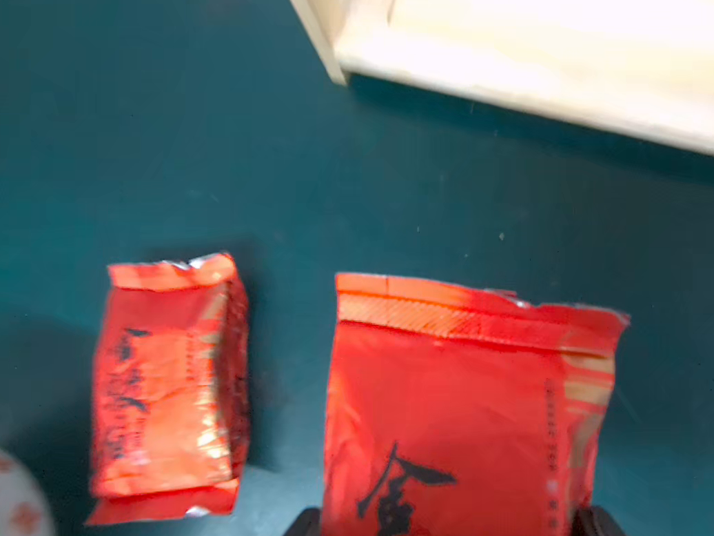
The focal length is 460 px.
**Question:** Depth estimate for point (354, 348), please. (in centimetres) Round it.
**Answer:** Approx. 9 centimetres

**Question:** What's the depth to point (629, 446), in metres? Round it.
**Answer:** Approx. 0.18 metres

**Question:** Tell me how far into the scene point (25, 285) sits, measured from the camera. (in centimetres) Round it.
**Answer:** Approx. 26 centimetres

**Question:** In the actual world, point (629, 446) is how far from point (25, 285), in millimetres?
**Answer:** Approx. 290 millimetres

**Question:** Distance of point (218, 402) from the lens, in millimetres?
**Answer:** Approx. 198 millimetres

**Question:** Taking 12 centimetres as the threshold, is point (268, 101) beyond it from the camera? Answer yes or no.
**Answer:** Yes

